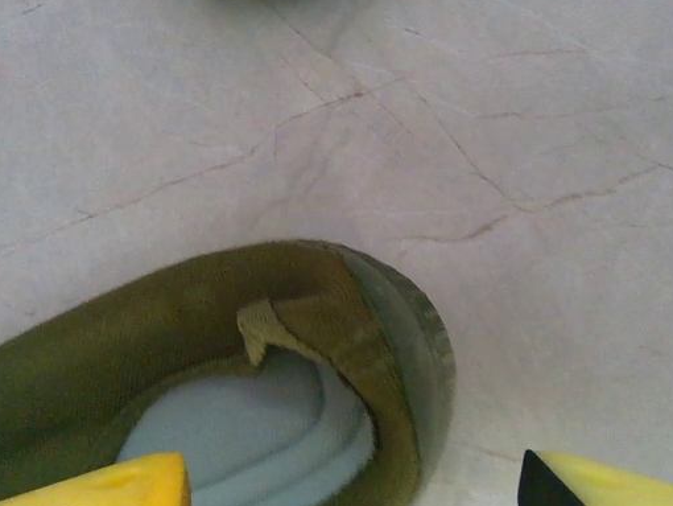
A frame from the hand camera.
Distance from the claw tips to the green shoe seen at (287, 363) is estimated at 5.0 centimetres.
